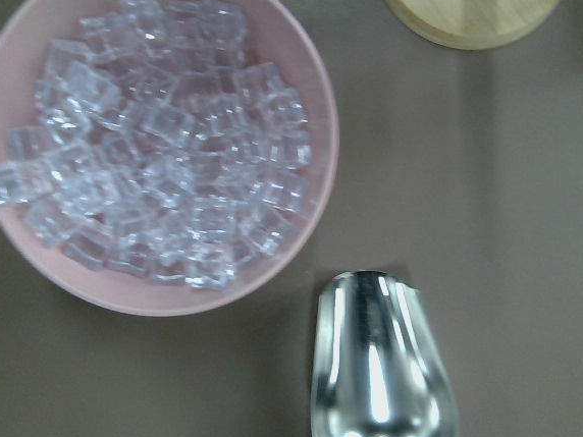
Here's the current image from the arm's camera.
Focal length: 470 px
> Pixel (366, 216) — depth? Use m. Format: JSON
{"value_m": 0.362}
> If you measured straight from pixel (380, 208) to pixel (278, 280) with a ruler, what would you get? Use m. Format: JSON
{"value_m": 0.096}
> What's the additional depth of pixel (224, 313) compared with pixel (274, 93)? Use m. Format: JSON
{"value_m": 0.052}
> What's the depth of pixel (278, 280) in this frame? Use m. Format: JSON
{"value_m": 0.360}
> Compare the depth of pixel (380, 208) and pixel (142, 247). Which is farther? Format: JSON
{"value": "pixel (380, 208)"}
